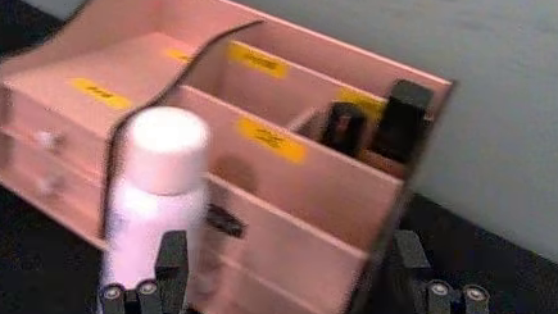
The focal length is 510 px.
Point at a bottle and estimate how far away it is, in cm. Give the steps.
Position in the image: (159, 198)
Edges: (112, 194), (206, 205)
Size in pixels = √((206 − 112)² + (205 − 194)²) = 95 px
Physical size ≈ 4.3 cm
Depth = focal length × physical size ÷ size in pixels = 510 × 4.3 ÷ 95 = 23.1 cm
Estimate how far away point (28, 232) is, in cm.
33.8
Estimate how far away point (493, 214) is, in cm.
46.5
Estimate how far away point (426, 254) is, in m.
0.396
